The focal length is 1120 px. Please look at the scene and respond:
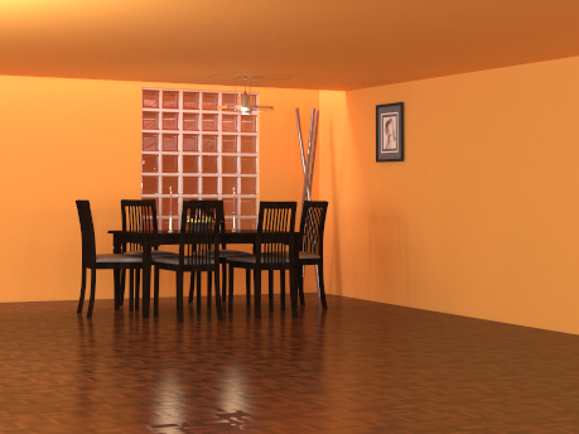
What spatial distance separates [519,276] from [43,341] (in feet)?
10.5

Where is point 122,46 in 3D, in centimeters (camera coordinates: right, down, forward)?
(-97, -100, 646)

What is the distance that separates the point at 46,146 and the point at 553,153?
3796 mm

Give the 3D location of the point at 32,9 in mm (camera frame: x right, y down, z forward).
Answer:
(-1205, -974, 5119)

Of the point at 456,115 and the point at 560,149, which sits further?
the point at 456,115

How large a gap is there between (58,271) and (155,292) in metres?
1.29

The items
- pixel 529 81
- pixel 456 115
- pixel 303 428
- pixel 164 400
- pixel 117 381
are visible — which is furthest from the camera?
pixel 456 115

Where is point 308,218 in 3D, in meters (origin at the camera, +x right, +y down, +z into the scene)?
(0.15, 0.01, 9.48)

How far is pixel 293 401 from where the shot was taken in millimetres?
4690

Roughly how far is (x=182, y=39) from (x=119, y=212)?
3003 millimetres

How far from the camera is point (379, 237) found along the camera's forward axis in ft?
29.7

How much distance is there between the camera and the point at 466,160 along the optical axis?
810 centimetres

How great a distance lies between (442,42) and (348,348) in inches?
70.8

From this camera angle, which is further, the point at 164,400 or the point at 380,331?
the point at 380,331

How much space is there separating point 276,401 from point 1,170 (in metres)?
4.50

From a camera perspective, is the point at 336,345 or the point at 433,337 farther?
the point at 433,337

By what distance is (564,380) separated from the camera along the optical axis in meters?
5.42

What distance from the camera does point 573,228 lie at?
720cm

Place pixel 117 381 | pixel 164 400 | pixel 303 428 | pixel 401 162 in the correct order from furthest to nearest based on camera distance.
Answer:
pixel 401 162 → pixel 117 381 → pixel 164 400 → pixel 303 428

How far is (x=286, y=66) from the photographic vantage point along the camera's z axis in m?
7.57

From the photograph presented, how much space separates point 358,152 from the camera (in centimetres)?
930

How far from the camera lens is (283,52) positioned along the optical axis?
22.4ft

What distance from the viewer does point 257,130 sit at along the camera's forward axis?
956 cm
